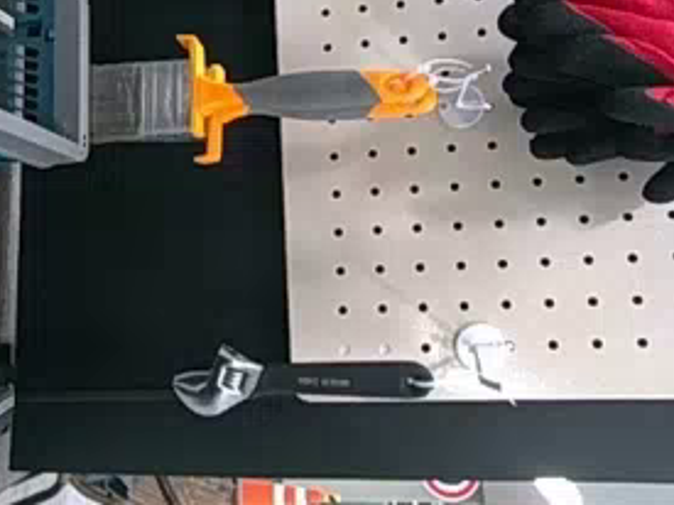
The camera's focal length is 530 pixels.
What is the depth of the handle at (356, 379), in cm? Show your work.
Actual size: about 9.9 cm
Opposite edges: (261, 379), (432, 379)
Apparent size = 432 - 261 = 171 px
Distance = focal length * actual size / apparent size = 530 * 9.9 / 171 = 30.7 cm
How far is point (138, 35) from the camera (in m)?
0.478
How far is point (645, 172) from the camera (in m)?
0.376
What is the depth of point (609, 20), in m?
0.278
